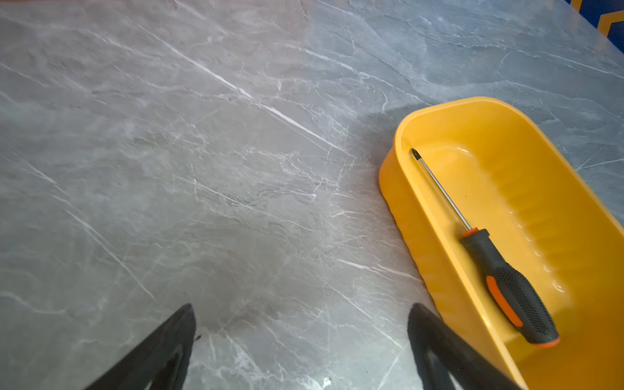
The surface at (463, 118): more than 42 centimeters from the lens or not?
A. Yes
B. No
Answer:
B
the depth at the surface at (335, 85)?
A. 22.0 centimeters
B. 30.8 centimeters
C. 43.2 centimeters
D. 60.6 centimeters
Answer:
B
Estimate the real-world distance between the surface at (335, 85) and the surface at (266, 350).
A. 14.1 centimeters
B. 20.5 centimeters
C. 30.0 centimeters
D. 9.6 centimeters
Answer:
C
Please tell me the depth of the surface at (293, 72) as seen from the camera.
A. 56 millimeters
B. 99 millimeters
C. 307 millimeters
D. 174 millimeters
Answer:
C
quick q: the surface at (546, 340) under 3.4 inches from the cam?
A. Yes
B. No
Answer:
B
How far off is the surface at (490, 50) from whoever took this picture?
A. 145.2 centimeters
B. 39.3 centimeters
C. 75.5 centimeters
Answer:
B
